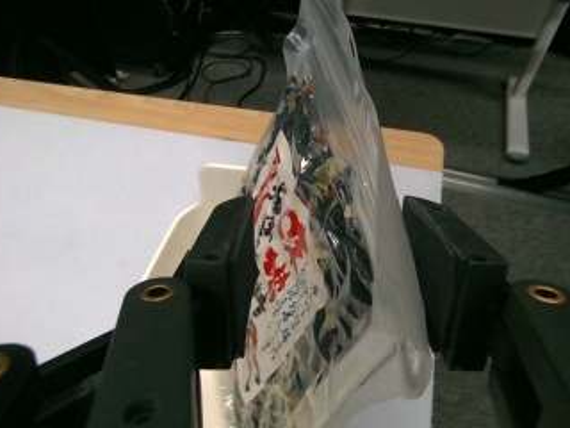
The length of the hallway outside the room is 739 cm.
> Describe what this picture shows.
A black two-jawed gripper holds a clear plastic bag of dark, dried-looking bits with a red, black and blue marked label, above a cream-colored tray on a white table with a wood-toned edge.
> Not the pixel distance, the real one: how far is the tray at <184, 229> from pixel <453, 132>, in meters?
1.283 m
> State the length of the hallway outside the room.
The hallway outside the room is 739 cm long.
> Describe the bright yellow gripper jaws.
The gripper jaws are actually black, not bright yellow.
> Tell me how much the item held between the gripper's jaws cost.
I can't tell what it cost from the photo.
> Depth to the tray at <184, 229>, please. (in meters)
0.308 m
